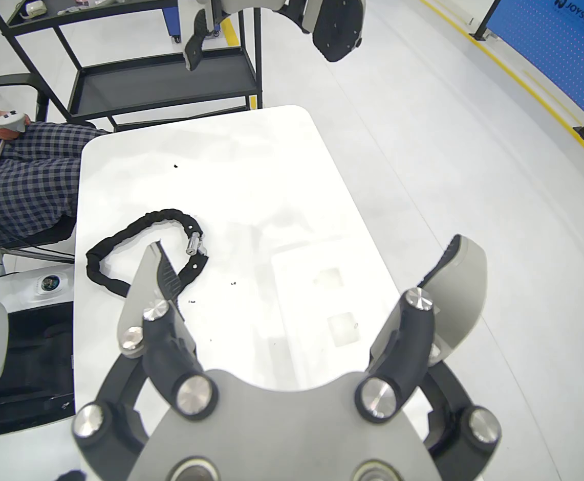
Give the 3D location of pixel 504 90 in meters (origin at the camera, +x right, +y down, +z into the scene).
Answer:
(1.837, -1.288, 1.867)

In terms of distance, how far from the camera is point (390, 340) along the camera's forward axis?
0.076 metres

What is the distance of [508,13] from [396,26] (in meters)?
0.998

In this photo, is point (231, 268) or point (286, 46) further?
point (286, 46)

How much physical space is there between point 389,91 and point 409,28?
120.5cm

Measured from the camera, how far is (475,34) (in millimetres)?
2231

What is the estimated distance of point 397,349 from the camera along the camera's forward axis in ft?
0.235

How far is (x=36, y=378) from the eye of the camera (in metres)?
0.636

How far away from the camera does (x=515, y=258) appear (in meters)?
1.220

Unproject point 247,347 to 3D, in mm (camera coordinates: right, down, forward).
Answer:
(-81, 189, 438)

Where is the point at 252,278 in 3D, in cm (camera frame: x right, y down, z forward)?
(-8.1, 7.4, 48.7)

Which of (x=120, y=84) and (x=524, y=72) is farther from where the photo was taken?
(x=524, y=72)

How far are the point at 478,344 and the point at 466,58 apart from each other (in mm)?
2526

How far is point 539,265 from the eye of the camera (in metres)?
1.217

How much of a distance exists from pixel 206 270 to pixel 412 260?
3.330ft

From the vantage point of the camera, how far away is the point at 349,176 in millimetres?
1342

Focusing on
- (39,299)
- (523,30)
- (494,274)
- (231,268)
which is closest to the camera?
(231,268)

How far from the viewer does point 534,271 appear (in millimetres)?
1199

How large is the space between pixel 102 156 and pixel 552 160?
2573 mm

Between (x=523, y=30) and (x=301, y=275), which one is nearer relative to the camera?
(x=301, y=275)

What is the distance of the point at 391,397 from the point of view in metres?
0.059

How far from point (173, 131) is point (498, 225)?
5.348 ft

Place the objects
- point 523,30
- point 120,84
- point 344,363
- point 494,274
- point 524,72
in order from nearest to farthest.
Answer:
point 344,363 < point 120,84 < point 494,274 < point 523,30 < point 524,72
